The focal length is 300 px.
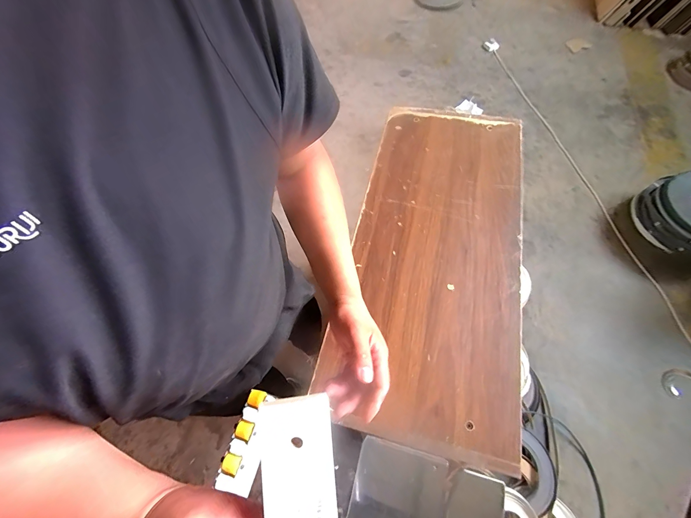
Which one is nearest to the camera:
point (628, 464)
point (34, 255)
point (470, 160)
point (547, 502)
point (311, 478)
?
point (34, 255)

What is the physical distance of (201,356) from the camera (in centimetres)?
29.1

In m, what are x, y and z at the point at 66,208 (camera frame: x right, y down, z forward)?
(-0.150, -0.027, 0.159)

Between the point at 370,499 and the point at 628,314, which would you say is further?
the point at 628,314

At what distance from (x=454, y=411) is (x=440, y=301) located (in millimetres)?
189

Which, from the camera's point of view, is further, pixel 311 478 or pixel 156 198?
pixel 311 478

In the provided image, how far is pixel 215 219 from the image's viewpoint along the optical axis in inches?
9.21

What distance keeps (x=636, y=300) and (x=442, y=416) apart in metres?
1.428

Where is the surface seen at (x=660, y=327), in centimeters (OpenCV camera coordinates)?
(137.4, 29.8, 129.2)

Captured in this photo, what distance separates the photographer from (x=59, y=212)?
0.158 meters

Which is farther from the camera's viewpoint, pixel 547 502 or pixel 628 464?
pixel 628 464

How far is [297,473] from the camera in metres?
0.250

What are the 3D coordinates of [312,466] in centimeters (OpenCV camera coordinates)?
(-2.8, 17.7, 25.2)

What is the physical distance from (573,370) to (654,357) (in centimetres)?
30.6

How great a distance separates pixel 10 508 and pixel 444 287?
603mm

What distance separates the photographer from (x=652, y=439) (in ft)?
4.178

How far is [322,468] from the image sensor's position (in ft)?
0.829

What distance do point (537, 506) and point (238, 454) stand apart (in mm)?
1221

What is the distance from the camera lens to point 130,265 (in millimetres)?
197

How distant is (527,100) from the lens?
6.933ft

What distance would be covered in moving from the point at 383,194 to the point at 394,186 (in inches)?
1.47

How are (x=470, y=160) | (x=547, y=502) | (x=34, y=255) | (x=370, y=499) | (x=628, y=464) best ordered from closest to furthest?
(x=34, y=255)
(x=370, y=499)
(x=470, y=160)
(x=547, y=502)
(x=628, y=464)

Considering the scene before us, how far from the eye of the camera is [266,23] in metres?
0.228
